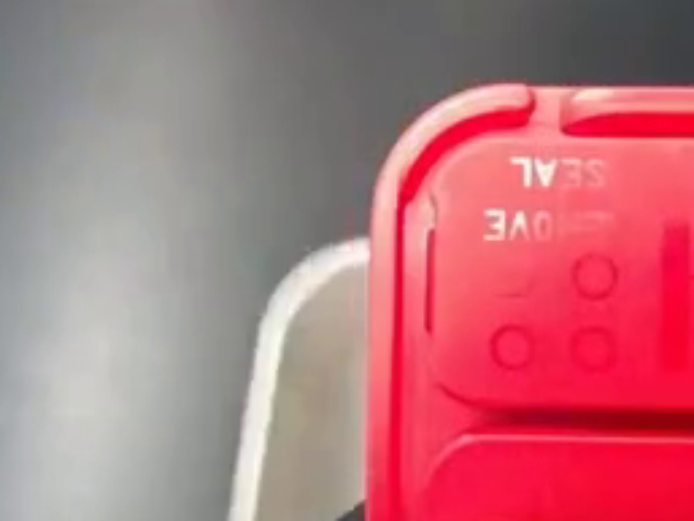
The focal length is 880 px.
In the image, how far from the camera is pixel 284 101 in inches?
11.25

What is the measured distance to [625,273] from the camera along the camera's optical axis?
6.1 cm

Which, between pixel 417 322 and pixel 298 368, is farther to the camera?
pixel 298 368

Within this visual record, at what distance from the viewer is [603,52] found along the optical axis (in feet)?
0.966

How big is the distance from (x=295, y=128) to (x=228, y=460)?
0.103m

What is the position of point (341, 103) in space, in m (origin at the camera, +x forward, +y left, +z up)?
(0.286, 0.000, 0.048)

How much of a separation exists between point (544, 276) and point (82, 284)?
224mm

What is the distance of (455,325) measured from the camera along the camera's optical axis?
6.4 centimetres

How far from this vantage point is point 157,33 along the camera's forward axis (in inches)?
11.41

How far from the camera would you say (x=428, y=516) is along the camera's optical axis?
0.063m

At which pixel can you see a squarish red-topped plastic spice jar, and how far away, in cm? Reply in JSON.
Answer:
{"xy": [668, 471], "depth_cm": 5.9}

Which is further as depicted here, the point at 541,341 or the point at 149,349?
the point at 149,349

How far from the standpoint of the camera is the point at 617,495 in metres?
0.060

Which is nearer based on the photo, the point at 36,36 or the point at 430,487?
the point at 430,487

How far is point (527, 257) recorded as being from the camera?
0.208 ft

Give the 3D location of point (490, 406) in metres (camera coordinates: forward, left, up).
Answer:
(0.063, -0.010, -0.011)

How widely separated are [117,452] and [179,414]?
0.019 m
